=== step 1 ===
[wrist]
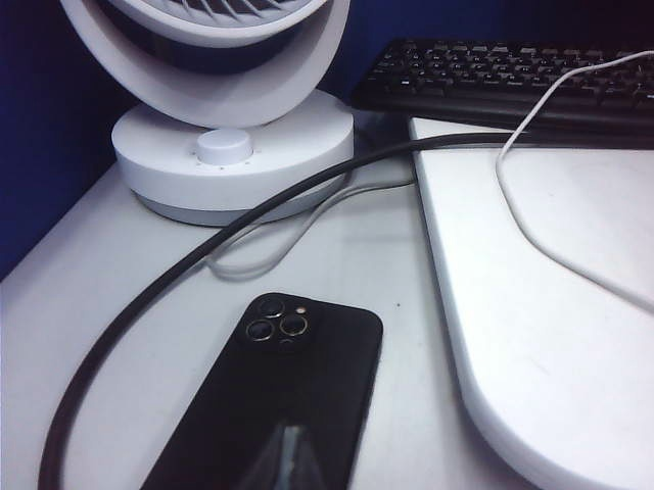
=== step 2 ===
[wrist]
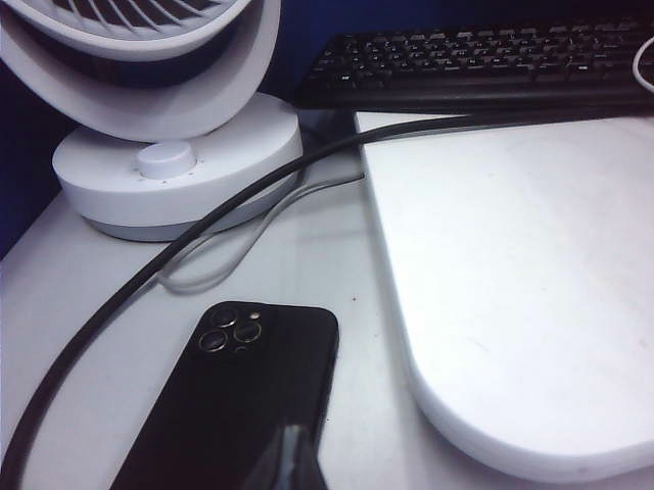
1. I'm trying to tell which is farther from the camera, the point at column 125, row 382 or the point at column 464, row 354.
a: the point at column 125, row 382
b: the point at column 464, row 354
a: the point at column 125, row 382
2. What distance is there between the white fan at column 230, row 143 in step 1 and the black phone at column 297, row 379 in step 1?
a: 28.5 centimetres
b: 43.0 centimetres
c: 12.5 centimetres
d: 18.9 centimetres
d: 18.9 centimetres
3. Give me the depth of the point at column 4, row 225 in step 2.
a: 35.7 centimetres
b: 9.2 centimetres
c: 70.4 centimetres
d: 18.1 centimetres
a: 35.7 centimetres
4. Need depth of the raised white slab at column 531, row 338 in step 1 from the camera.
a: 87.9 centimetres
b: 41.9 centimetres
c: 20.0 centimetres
c: 20.0 centimetres
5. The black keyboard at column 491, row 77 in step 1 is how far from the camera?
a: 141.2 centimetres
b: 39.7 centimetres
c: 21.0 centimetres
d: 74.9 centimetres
b: 39.7 centimetres
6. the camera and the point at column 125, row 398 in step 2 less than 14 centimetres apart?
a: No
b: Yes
a: No
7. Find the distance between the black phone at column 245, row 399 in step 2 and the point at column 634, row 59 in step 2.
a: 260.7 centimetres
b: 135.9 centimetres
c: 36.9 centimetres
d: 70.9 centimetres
c: 36.9 centimetres
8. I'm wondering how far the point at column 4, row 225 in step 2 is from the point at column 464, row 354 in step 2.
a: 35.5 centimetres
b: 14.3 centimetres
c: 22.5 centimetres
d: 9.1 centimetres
a: 35.5 centimetres
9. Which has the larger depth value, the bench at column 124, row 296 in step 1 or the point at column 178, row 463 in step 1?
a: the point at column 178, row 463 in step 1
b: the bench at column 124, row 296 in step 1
b: the bench at column 124, row 296 in step 1
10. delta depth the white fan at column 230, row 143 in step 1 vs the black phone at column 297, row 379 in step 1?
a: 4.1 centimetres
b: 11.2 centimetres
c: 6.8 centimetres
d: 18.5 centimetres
b: 11.2 centimetres
